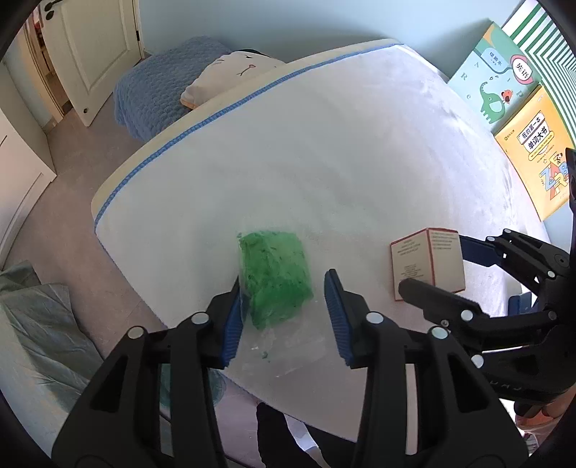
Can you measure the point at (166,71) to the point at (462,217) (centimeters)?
Around 87.6 centimeters.
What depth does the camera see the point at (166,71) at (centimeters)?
That's 53.9 centimeters.
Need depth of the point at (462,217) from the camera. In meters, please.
0.188 meters, roughly.
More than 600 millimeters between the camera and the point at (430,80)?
no
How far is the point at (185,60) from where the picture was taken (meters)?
Approximately 0.575 meters.
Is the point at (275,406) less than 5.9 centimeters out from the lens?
no
